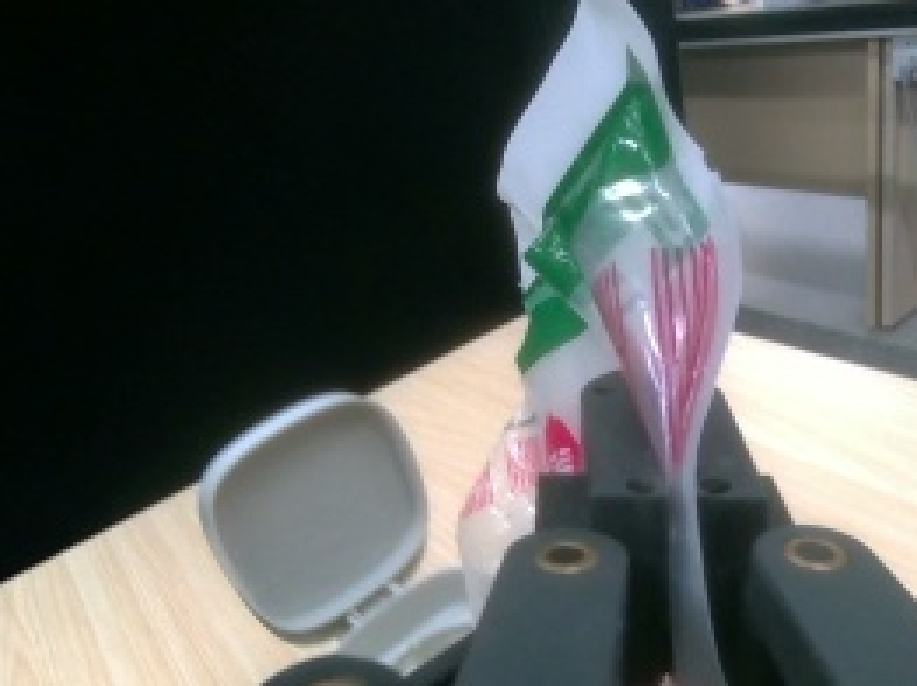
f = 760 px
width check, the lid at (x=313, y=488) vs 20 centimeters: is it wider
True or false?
False.

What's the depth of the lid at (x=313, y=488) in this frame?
26.4 centimeters from the camera.

